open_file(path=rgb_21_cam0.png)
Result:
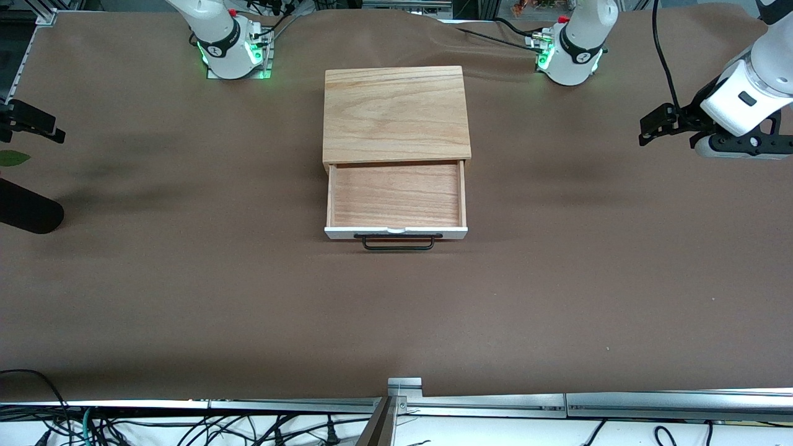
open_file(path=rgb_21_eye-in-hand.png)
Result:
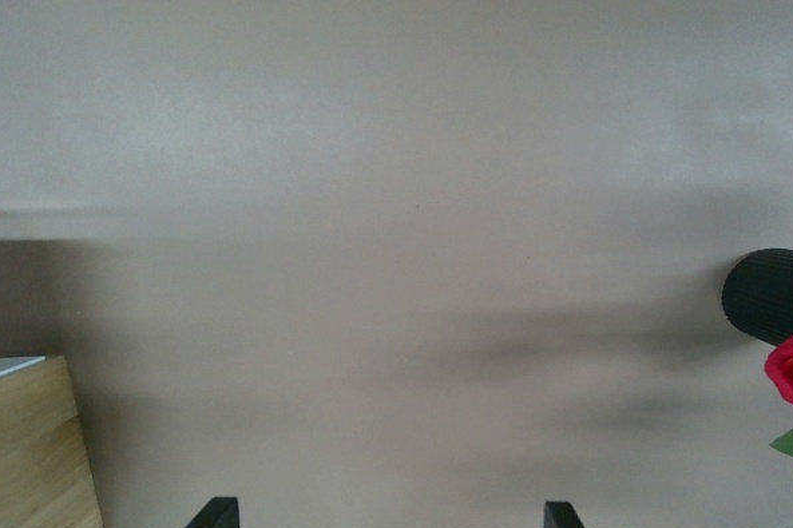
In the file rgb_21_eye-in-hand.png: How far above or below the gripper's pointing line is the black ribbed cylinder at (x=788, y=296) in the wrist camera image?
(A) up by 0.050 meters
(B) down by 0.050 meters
(A) up by 0.050 meters
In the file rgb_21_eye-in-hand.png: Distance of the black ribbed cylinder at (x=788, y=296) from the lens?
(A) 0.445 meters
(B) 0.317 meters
(A) 0.445 meters
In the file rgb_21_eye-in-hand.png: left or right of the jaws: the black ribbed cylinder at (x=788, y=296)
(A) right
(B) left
(A) right
